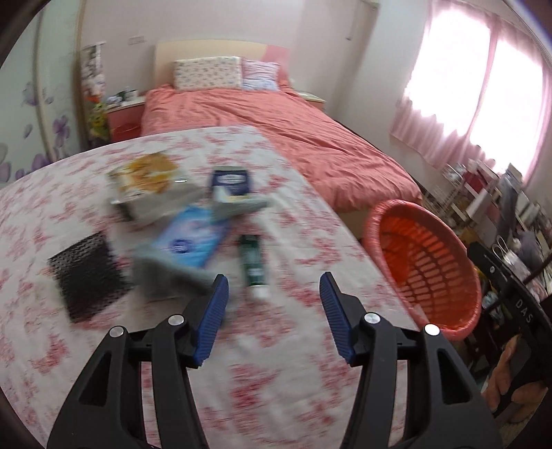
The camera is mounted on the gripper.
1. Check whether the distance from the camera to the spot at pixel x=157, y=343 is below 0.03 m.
no
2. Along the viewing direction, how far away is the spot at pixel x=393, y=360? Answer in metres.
0.050
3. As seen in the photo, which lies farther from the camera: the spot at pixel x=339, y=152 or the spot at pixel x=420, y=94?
spot at pixel x=420, y=94
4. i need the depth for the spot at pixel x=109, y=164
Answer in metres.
0.279
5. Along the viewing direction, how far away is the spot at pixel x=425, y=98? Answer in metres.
1.650
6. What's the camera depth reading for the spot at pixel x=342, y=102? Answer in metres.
2.779
